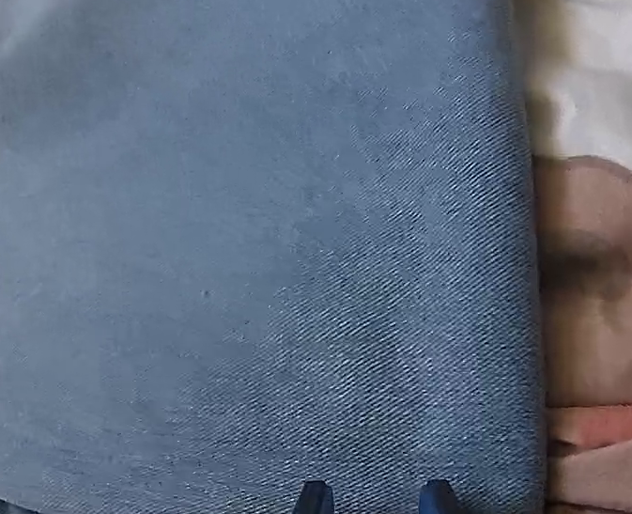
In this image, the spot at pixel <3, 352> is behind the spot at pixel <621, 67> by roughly 68mm.
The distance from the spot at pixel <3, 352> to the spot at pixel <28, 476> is 54mm.
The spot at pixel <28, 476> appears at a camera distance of 221mm.
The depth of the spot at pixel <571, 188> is 181mm.
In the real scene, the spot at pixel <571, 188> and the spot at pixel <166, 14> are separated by 170mm, point to point.
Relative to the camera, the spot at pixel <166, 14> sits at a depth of 262mm.
